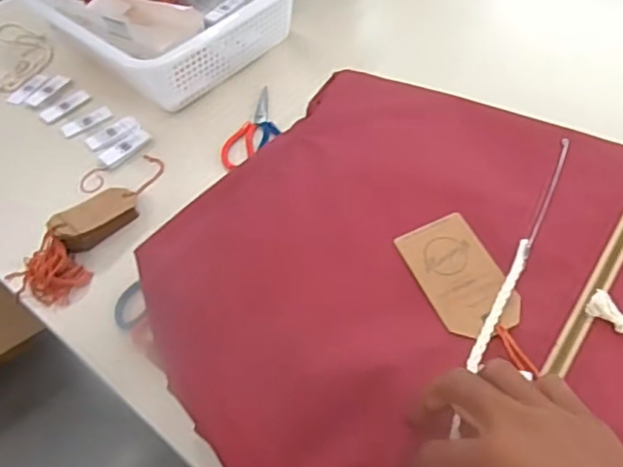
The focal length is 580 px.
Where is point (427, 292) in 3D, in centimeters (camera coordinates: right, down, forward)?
(8.5, 4.3, 42.3)

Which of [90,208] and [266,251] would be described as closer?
[266,251]

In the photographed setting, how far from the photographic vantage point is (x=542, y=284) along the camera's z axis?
41.4 cm

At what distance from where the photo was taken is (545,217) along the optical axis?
0.446 metres

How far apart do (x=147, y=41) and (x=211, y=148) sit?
0.208 meters

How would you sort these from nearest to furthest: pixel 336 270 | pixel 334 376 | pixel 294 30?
pixel 334 376 < pixel 336 270 < pixel 294 30

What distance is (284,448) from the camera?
1.237 ft

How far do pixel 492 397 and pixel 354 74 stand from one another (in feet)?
1.246

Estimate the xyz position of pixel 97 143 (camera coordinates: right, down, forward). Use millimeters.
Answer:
(-339, -143, 915)

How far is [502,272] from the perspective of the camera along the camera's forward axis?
1.395 ft

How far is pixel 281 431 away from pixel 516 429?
156 millimetres

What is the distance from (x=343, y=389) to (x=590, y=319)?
0.573 feet

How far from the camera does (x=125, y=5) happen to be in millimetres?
1028

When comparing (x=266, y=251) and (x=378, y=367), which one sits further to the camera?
(x=266, y=251)

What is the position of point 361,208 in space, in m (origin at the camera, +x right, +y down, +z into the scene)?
(0.041, -0.020, 0.463)

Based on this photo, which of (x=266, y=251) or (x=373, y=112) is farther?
(x=373, y=112)

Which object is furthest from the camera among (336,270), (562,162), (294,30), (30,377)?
(30,377)

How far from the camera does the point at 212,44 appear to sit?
0.912 meters

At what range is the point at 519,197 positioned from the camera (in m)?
0.459

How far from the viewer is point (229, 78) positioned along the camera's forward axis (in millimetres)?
983

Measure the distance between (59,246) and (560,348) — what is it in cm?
61.7

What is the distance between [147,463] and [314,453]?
1.144 meters

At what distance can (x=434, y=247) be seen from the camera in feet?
1.448
